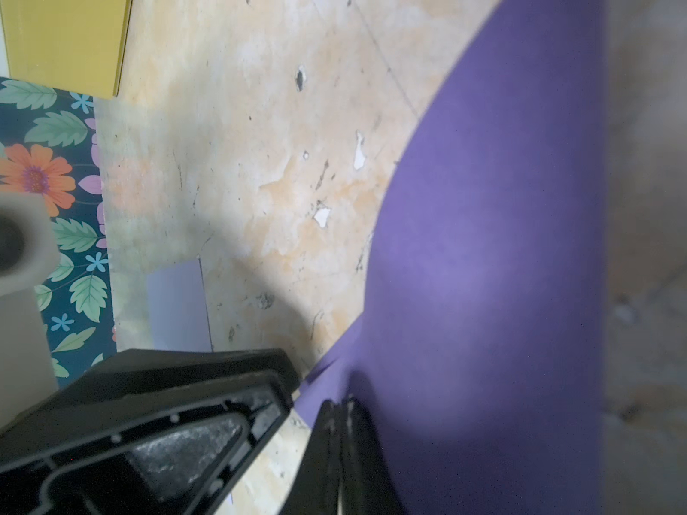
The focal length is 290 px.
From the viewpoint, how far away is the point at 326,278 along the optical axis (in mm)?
102

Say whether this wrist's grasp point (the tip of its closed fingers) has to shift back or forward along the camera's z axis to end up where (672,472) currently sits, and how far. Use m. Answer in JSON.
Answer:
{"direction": "back", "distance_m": 0.045}

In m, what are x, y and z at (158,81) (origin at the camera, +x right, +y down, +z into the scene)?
(-0.135, -0.120, 0.202)

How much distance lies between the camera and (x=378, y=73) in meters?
0.080

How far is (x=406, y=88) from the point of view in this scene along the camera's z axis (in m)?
0.075

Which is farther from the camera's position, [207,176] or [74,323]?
[74,323]

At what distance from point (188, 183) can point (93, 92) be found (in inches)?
8.29

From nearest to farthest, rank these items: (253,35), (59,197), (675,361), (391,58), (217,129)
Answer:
1. (675,361)
2. (391,58)
3. (253,35)
4. (217,129)
5. (59,197)

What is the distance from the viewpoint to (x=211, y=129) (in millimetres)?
152

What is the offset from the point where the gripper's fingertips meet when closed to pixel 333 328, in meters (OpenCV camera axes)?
(0.000, -0.025, 0.006)

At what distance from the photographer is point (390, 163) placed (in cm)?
8.0

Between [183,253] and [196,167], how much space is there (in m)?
0.060

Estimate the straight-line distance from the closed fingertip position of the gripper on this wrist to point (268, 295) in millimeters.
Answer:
55

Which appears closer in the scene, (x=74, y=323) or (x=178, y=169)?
(x=178, y=169)

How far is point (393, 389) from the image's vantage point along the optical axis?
0.272ft

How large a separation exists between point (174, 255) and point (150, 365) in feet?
0.423

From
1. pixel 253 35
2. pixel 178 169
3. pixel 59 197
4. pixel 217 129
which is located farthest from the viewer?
pixel 59 197

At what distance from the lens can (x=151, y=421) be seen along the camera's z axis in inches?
3.23

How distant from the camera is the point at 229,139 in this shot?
0.457 ft

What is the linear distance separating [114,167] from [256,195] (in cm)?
32.3

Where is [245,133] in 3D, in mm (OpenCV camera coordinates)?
(-45, -53, 129)

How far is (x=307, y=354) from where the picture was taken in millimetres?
113

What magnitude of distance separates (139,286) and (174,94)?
200 mm

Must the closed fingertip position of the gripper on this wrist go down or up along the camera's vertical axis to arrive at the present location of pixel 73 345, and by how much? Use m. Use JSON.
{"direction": "down", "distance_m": 0.092}

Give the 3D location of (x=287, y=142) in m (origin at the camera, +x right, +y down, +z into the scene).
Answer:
(-0.022, -0.042, 0.110)

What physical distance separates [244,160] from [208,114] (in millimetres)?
46

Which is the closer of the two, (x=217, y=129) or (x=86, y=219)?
(x=217, y=129)
